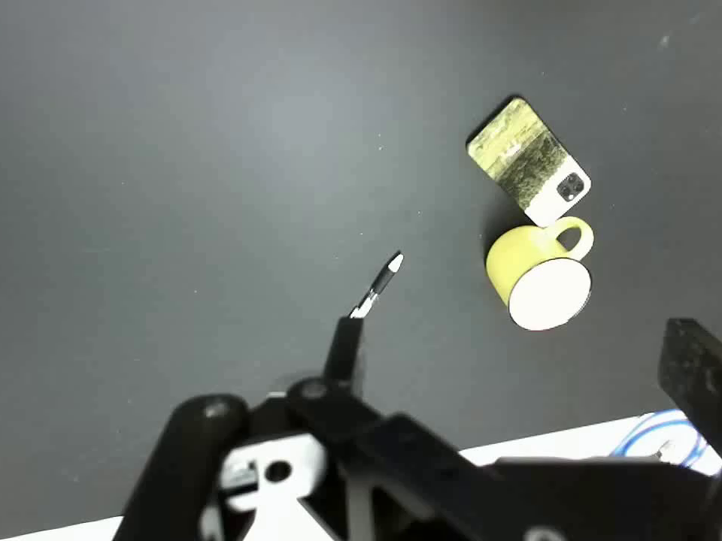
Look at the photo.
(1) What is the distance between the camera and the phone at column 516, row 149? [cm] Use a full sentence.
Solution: The camera sees the phone at column 516, row 149 at a depth of 57.2 centimetres.
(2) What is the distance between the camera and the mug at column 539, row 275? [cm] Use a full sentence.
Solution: The camera sees the mug at column 539, row 275 at a depth of 57.0 centimetres.
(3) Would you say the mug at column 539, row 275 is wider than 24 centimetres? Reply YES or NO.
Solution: NO.
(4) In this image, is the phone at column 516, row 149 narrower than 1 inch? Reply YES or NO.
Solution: NO.
